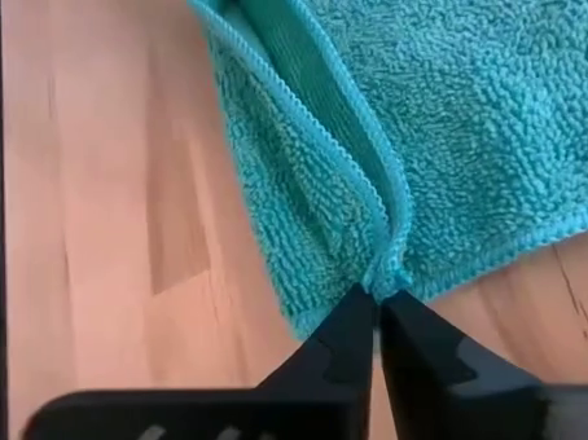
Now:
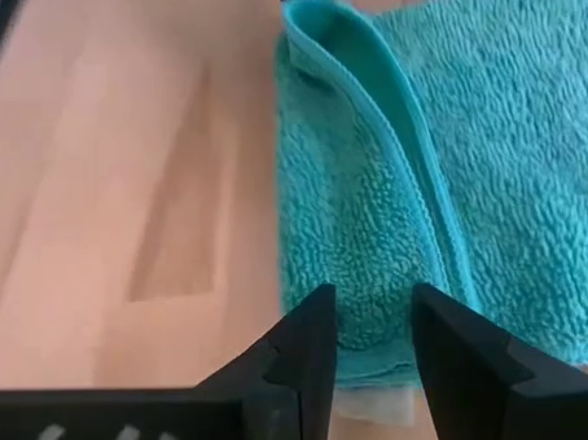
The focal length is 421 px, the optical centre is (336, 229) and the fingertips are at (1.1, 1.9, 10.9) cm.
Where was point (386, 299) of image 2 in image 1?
[344, 252]
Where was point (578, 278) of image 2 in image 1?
[531, 151]
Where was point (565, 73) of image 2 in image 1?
out of view
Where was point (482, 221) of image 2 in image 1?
[426, 124]
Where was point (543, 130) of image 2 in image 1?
out of view
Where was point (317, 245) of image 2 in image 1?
[278, 212]
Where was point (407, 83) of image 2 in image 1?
[307, 13]
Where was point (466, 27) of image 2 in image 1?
out of view
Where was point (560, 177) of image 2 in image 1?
[499, 44]
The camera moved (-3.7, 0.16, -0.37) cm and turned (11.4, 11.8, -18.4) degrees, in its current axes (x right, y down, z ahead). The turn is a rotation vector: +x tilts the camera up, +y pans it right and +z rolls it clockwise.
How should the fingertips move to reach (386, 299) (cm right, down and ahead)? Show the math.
Same point in image 1: (344, 252)
Lens distortion: small
Without the rotation = (344, 252) rotated by (-11.4, -11.8, 18.4) degrees = (234, 325)
Parallax in x = 234 - 386 = -152 px
Pixels from centre = 234 - 336 = -102 px
Depth = (focal length * move right - pixels from centre * move ahead) / parallax = (421 * (-3.7) - (-102) * (-0.37)) / (-152) = (-1557.7 - 37.74) / (-152) = -1595.44 / (-152) = 10.5 cm
Right of the camera = (x - centre x) * depth / focal length = (386 - 336) * 10.5 / 421 = 1.2 cm
Down from the camera = (y - centre y) * depth / focal length = (299 - 229) * 10.5 / 421 = 1.7 cm
From the fingertips = (right, down, depth) - fingertips = (1.2, 1.7, 10.5) - (1.1, 1.9, 10.9) = (0.1, -0.2, -0.4) cm
Is that point where the fingertips would close? yes
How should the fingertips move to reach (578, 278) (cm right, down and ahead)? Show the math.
Same point in image 1: (531, 151)
Lens distortion: small
Without the rotation = (531, 151) rotated by (-11.4, -11.8, 18.4) degrees = (435, 284)
Parallax in x = 435 - 578 = -143 px
Pixels from centre = 435 - 336 = 99 px
Depth = (focal length * move right - pixels from centre * move ahead) / parallax = (421 * (-3.7) - 99 * (-0.37)) / (-143) = (-1557.7 - (-36.63)) / (-143) = -1521.07 / (-143) = 10.6 cm
Right of the camera = (x - centre x) * depth / focal length = (578 - 336) * 10.6 / 421 = 6.1 cm
Down from the camera = (y - centre y) * depth / focal length = (278 - 229) * 10.6 / 421 = 1.2 cm
From the fingertips = (right, down, depth) - fingertips = (6.1, 1.2, 10.6) - (1.1, 1.9, 10.9) = (5.0, -0.7, -0.3) cm
Is that point where the fingertips would close? no
